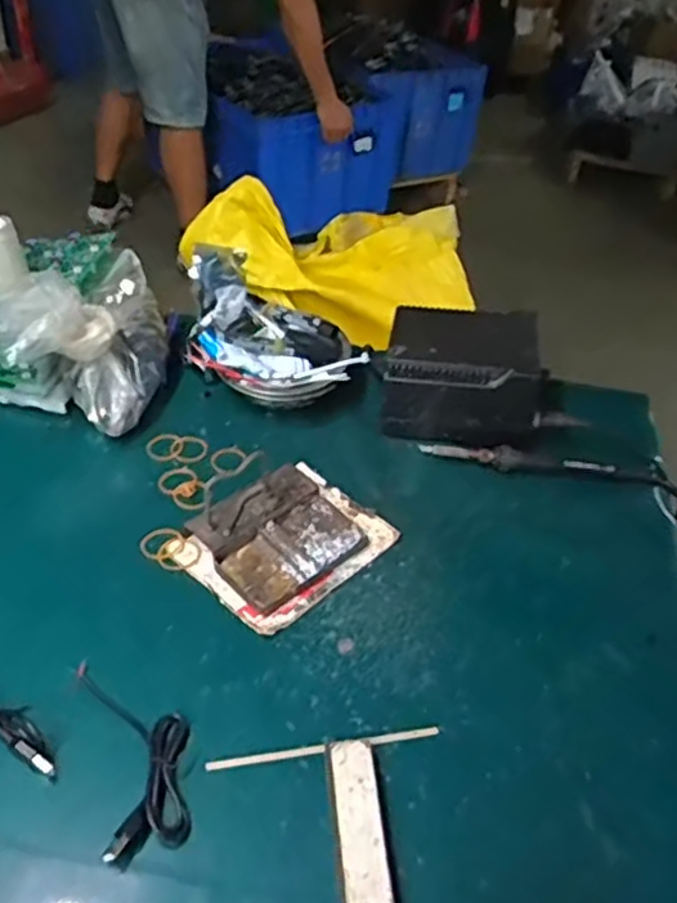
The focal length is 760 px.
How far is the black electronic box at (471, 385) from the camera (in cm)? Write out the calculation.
Edge pixels: (379, 371), (544, 371)
Actual span ≈ 15.8 cm
Span in the image = 544 − 379 = 165 px
Distance from the camera = focal length × actual span ÷ span in the image = 760 × 15.8 ÷ 165 = 72.8 cm
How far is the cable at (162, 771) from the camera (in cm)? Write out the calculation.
Edge pixels: (86, 661), (115, 867)
Actual span ≈ 12.8 cm
Span in the image = √((115 − 86)² + (867 − 661)²) = 208 px
Distance from the camera = focal length × actual span ÷ span in the image = 760 × 12.8 ÷ 208 = 46.8 cm
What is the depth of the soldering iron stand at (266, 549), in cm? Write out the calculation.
Edge pixels: (163, 549), (399, 534)
Actual span ≈ 18.8 cm
Span in the image = √((399 − 163)² + (549 − 534)²) = 236 px
Distance from the camera = focal length × actual span ÷ span in the image = 760 × 18.8 ÷ 236 = 60.5 cm
